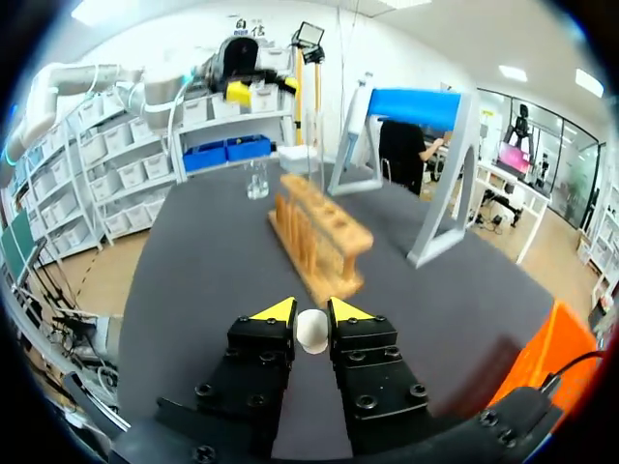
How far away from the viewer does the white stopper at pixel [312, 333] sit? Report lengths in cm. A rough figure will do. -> 9 centimetres
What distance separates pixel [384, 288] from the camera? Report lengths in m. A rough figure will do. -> 0.26 metres
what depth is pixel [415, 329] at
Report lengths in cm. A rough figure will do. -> 20 centimetres
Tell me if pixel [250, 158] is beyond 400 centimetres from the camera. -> no
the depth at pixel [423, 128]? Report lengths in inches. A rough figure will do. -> 72 inches
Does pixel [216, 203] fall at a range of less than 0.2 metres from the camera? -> no
